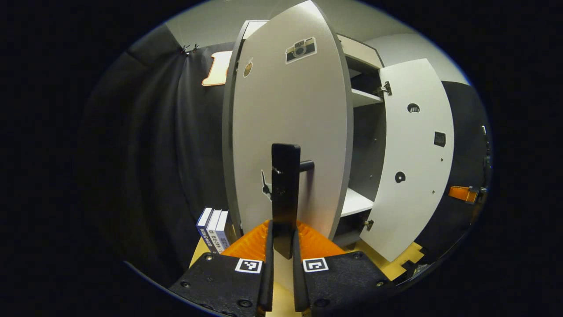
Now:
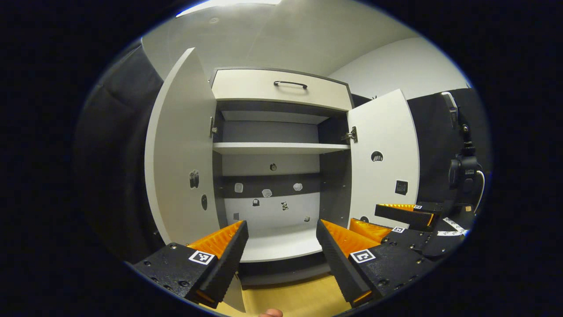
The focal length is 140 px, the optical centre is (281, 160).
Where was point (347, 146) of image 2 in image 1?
[381, 99]
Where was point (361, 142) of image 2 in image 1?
[395, 95]
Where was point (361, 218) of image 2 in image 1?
[396, 174]
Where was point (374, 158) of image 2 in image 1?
[410, 109]
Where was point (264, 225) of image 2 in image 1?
hidden
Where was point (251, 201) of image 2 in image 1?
hidden
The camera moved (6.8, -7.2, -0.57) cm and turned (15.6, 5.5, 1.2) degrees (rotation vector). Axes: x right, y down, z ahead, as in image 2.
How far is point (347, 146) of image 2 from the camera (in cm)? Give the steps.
In image 1: (381, 99)
Lens distortion: too large to triangulate
Depth by eye ≈ 39.6 cm
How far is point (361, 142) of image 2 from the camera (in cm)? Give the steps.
In image 1: (395, 95)
Lens distortion: too large to triangulate
Depth by eye ≈ 34.0 cm
